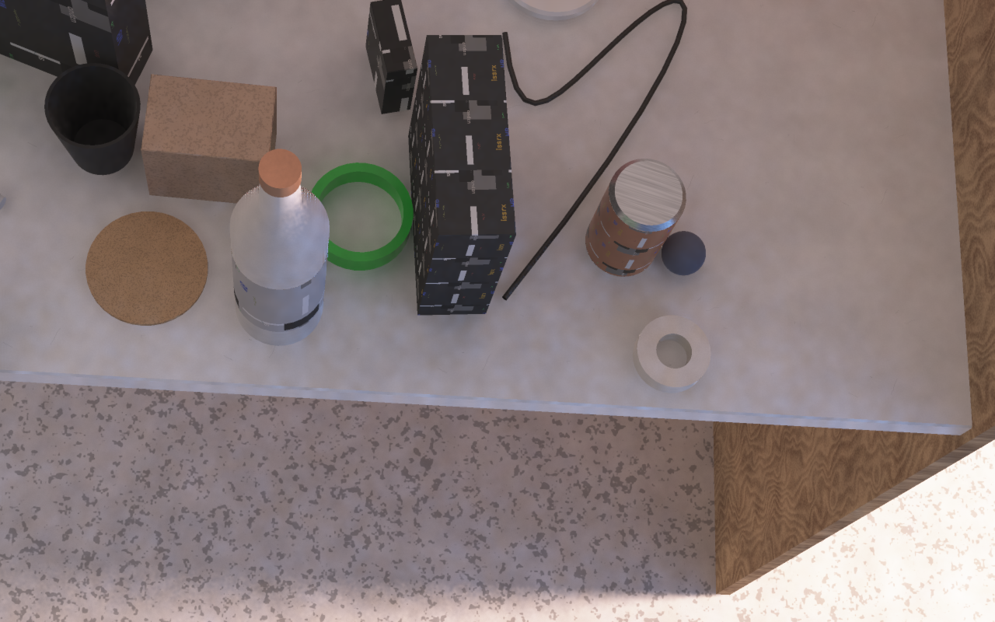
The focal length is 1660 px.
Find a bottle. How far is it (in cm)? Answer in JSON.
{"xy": [279, 253], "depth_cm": 124.5}
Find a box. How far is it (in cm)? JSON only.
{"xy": [206, 137], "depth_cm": 138.2}
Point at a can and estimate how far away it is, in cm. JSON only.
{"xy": [635, 217], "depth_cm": 138.3}
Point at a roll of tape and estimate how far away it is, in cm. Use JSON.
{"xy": [388, 186], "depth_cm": 148.0}
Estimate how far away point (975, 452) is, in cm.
247.8
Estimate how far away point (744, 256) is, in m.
1.518
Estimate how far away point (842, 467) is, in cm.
184.6
